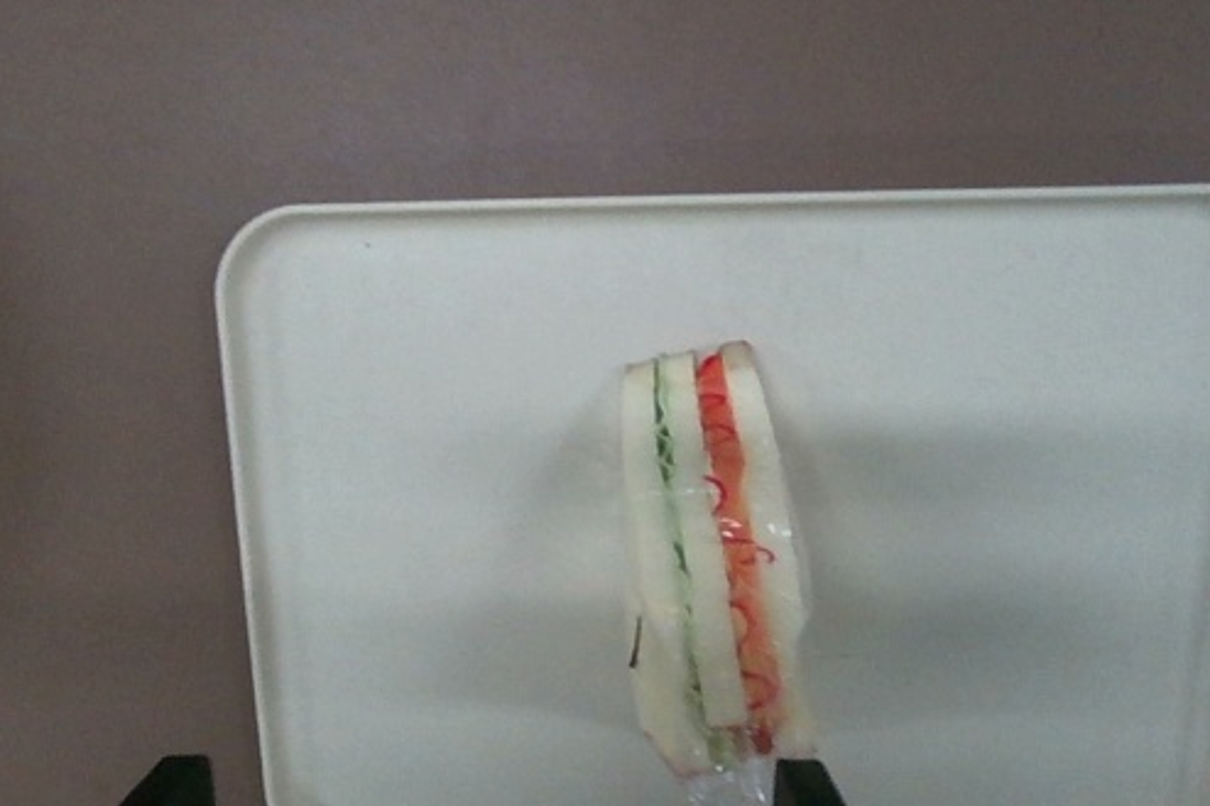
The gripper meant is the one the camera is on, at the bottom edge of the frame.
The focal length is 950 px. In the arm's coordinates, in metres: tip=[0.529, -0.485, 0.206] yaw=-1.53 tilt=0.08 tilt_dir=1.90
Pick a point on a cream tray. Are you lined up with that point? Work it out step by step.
Cream tray: at (1005, 407)
Going straight down, the gripper lands at: (575, 504)
Gap right in the picture ≈ 0.157 m
Gap up in the picture ≈ 0.037 m
Picture right, in the arm's axes = (cos(yaw), sin(yaw)) = (cos(-1.53), sin(-1.53)) = (0.041, -0.999)
Picture up, in the arm's axes = (-sin(yaw), cos(yaw)) = (0.999, 0.041)
Move = gap right · picture right + gap up · picture up = 0.157 · (0.041, -0.999) + 0.037 · (0.999, 0.041) = (0.043, -0.155) m
Target = tip + move = (0.529, -0.485) + (0.043, -0.155) = (0.572, -0.640) m
Length of the move = √(0.043² + (-0.155)²) = 0.161 m
Lined up (within 0.02 m)? 0.161 ≥ 0.02, so no
